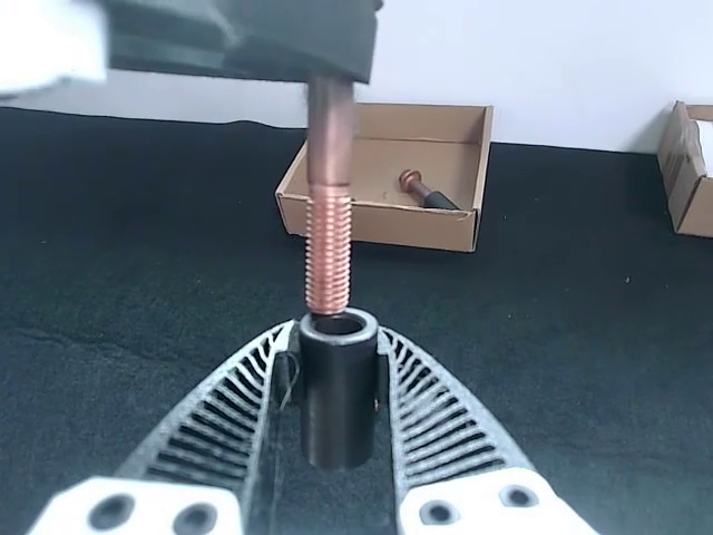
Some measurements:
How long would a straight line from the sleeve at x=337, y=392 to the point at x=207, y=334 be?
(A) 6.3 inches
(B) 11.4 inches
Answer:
B
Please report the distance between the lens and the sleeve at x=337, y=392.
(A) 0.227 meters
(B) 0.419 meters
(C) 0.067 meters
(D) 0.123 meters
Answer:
D
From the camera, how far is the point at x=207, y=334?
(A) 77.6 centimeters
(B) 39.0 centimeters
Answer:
B
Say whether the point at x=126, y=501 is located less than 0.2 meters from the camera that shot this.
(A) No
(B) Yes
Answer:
B
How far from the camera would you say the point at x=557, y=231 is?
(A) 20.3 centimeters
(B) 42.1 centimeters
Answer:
B
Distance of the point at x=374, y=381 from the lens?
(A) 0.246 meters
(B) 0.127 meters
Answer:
B
